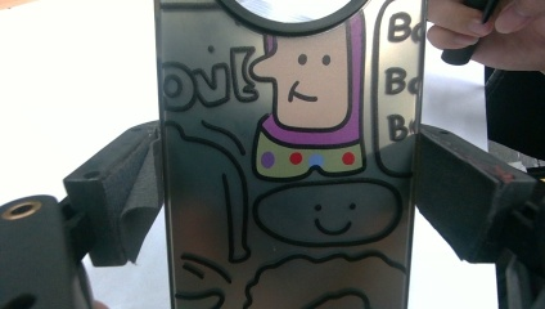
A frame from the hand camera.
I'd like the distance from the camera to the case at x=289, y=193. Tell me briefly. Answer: 8cm, roughly.
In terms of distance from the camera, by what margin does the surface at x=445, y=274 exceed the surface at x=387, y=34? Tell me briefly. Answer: Approximately 9cm.
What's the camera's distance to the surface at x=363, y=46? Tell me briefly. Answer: 8cm.
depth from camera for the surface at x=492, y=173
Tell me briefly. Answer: Around 6cm.
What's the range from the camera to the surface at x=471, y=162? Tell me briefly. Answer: About 7cm.
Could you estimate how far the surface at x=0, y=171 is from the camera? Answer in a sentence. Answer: The surface at x=0, y=171 sits about 17cm away.
